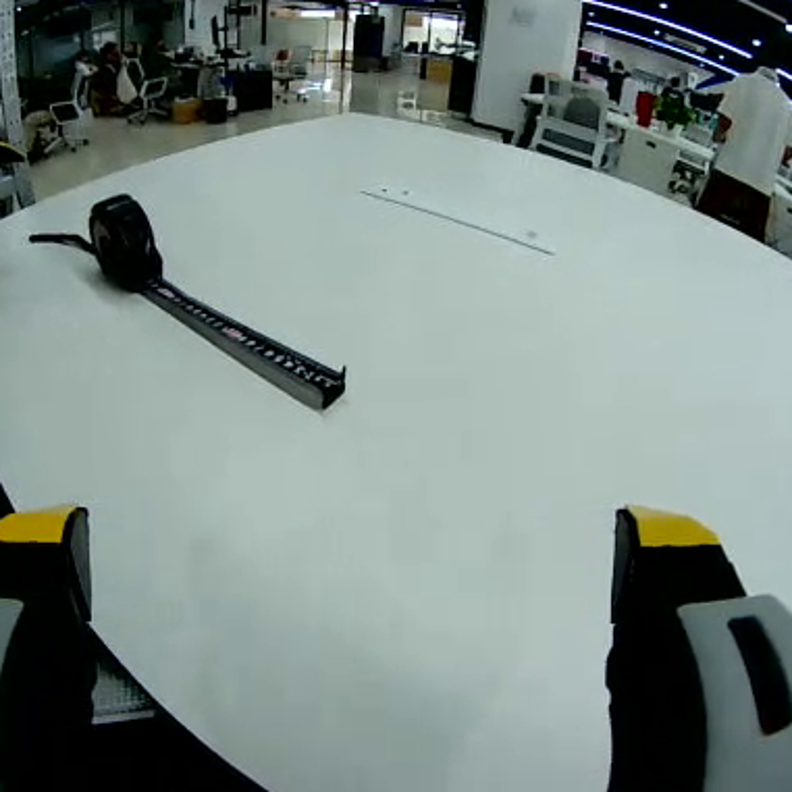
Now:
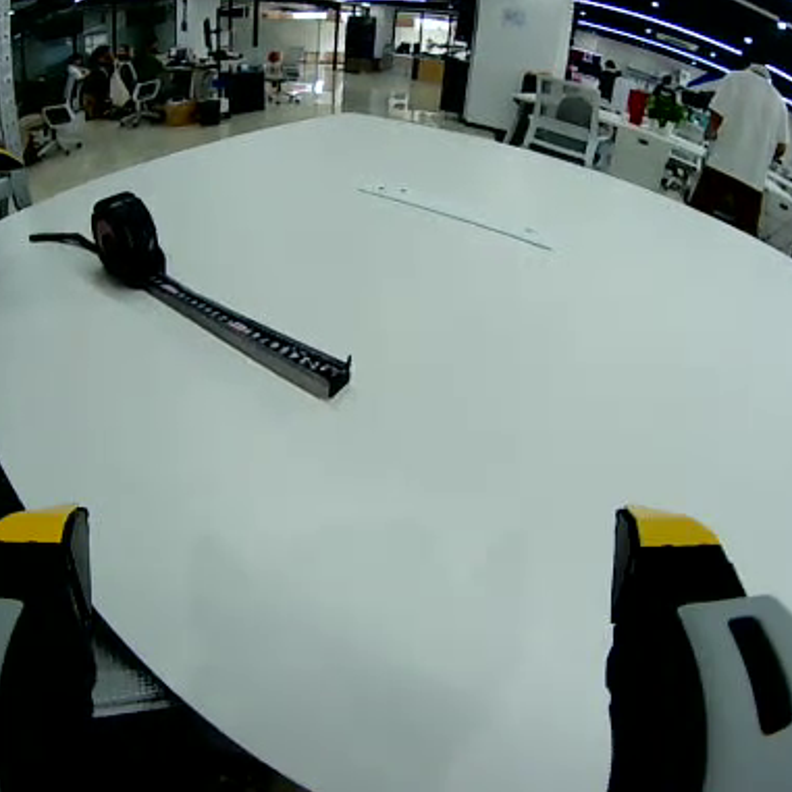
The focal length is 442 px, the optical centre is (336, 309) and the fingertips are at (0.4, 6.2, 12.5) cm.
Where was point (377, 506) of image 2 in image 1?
[369, 519]
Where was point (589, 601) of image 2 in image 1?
[588, 604]
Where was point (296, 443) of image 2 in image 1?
[290, 452]
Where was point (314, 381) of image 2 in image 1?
[308, 391]
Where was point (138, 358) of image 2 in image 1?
[132, 364]
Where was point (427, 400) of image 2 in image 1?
[423, 410]
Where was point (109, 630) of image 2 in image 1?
[97, 640]
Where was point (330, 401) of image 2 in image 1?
[323, 412]
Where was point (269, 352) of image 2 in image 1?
[263, 360]
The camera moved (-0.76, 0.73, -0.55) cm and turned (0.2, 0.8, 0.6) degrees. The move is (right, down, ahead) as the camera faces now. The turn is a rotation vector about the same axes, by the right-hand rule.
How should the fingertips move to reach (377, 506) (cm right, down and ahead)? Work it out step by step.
Same point in image 1: (369, 519)
Lens distortion: too large to triangulate
Depth by eye ≈ 24.1 cm
Right of the camera ≈ 2.4 cm
Down from the camera ≈ 11.6 cm
From the fingertips = (right, down, depth) − fingertips = (2.4, 11.6, 24.1) − (0.4, 6.2, 12.5) = (2.0, 5.4, 11.6) cm
Between the fingers? no
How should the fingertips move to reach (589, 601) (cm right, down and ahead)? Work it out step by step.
Same point in image 1: (588, 604)
Lens distortion: too large to triangulate
Depth by eye ≈ 17.8 cm
Right of the camera ≈ 14.3 cm
Down from the camera ≈ 16.5 cm
From the fingertips = (right, down, depth) − fingertips = (14.3, 16.5, 17.8) − (0.4, 6.2, 12.5) = (13.9, 10.3, 5.3) cm
Between the fingers? no
